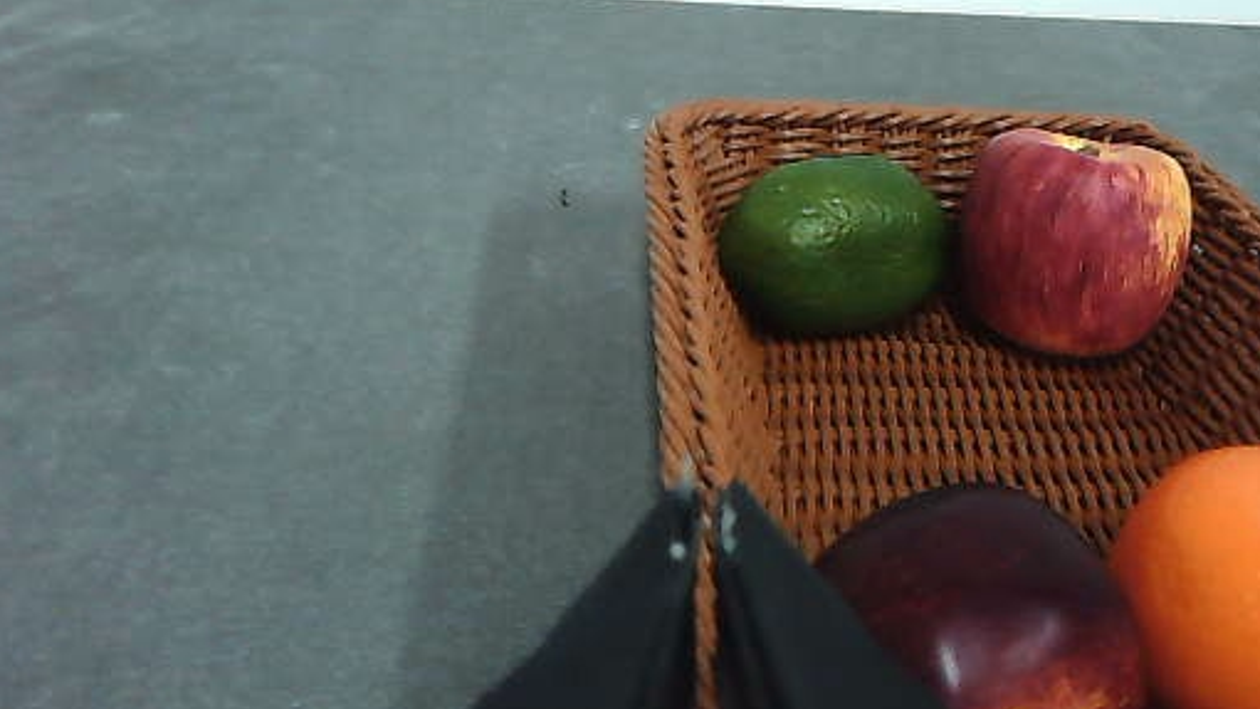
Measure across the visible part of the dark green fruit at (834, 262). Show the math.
Actual size ≈ 5.7 cm
Edges: (824, 156), (842, 333)
Size in the image = sqrt((842 - 824)^2 + (333 - 156)^2) = 178 px
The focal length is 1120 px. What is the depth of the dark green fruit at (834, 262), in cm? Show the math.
Depth = focal length * actual size / size in the image = 1120 * 5.7 / 178 = 35.9 cm
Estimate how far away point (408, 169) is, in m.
0.489
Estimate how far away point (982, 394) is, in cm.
35.5
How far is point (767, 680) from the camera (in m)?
0.086
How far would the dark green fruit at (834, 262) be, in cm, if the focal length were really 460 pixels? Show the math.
Depth = focal length * actual size / size in the image = 460 * 5.7 / 178 = 14.7 cm
